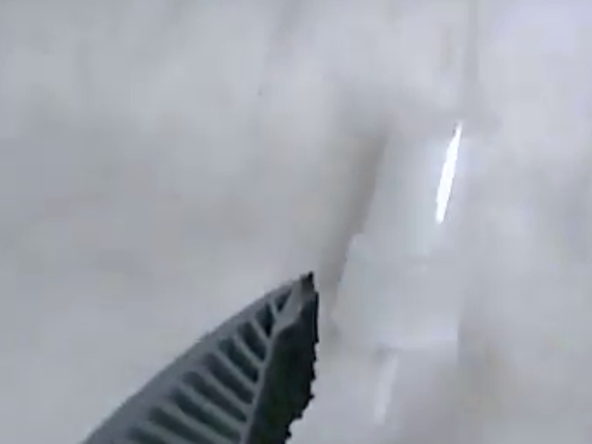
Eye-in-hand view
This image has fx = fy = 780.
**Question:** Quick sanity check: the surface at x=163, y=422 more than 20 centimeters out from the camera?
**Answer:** no

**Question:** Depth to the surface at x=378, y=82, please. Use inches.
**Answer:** 6.3 inches

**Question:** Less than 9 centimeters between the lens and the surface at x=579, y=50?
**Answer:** no

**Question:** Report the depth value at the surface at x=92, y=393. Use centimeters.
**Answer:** 17.9 centimeters

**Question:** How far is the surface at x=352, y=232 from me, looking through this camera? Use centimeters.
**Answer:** 16.8 centimeters

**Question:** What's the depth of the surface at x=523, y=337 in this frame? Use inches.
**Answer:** 6.8 inches

